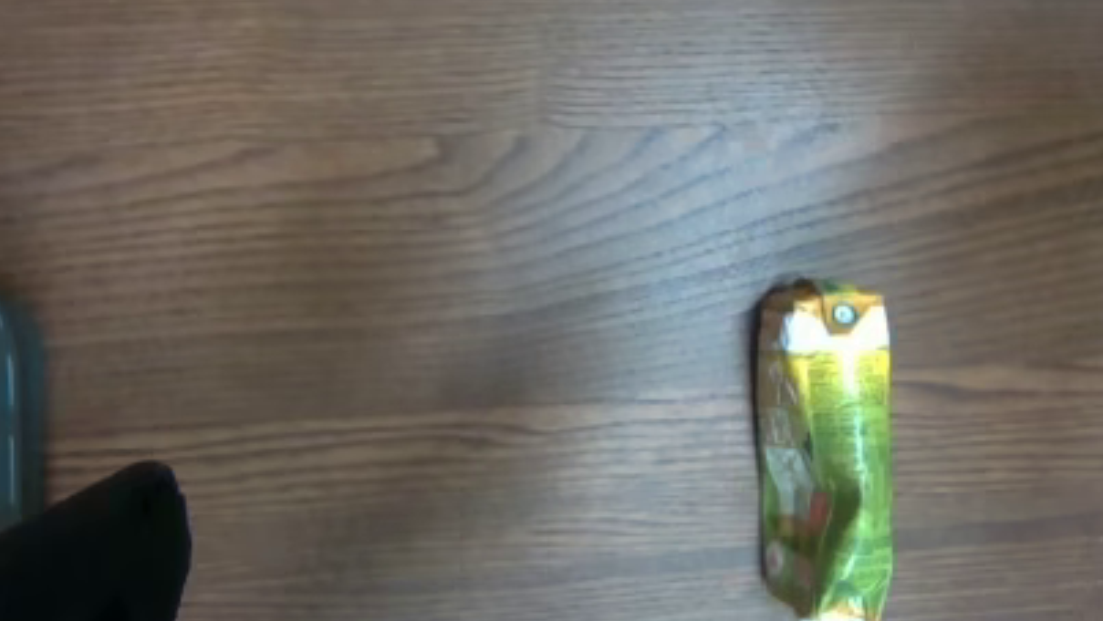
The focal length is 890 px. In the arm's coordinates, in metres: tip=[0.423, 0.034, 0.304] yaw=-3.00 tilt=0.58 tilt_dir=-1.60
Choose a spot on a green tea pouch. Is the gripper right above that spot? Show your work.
Green tea pouch: pixel (819, 332)
Going straight down, the gripper lands at: (559, 350)
Gap right in the image: about 0.105 m
Gap up in the image: about 0.010 m
Image right, in the arm's axes = (cos(yaw), sin(yaw)) = (cos(-3.00), sin(-3.00)) = (-0.990, -0.141)
Image up, in the arm's axes = (-sin(yaw), cos(yaw)) = (0.141, -0.990)
Move = gap right * image right + gap up * image up = 0.105 * (-0.990, -0.141) + 0.010 * (0.141, -0.990) = (-0.103, -0.025) m
Goal = tip + move = (0.423, 0.034) + (-0.103, -0.025) = (0.320, 0.009) m
Length of the move = sqrt((-0.103)^2 + (-0.025)^2) = 0.106 m
Lined up (within 0.02 m)? 0.106 >= 0.02, so no
